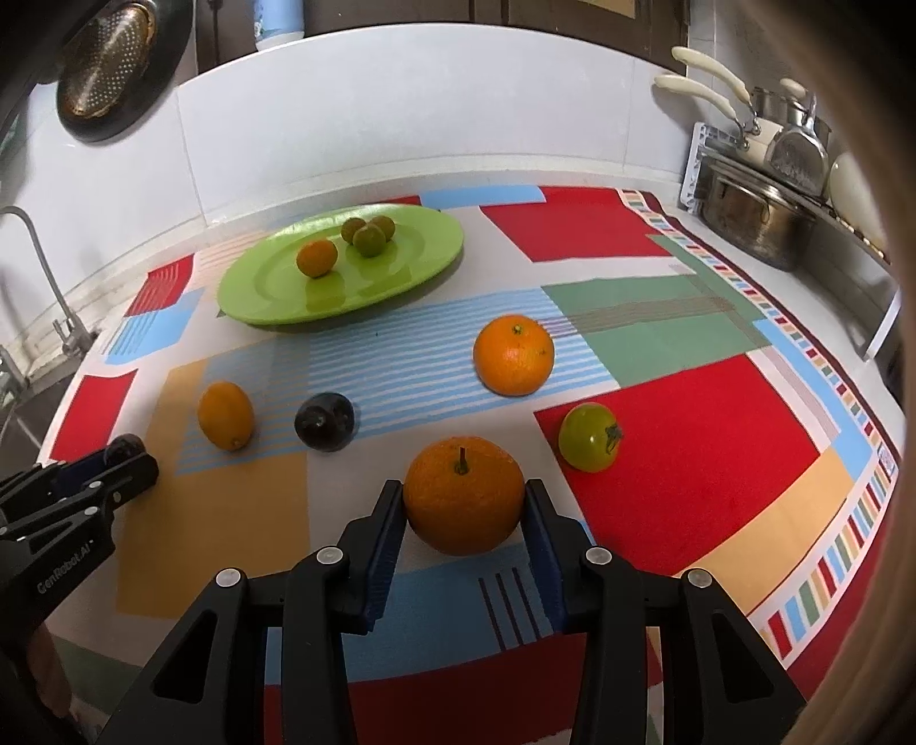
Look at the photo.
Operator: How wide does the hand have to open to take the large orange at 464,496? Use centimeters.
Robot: 3.8 centimetres
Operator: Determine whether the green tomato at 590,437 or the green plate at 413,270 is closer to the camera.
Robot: The green tomato
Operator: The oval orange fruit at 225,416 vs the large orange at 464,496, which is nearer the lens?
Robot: The large orange
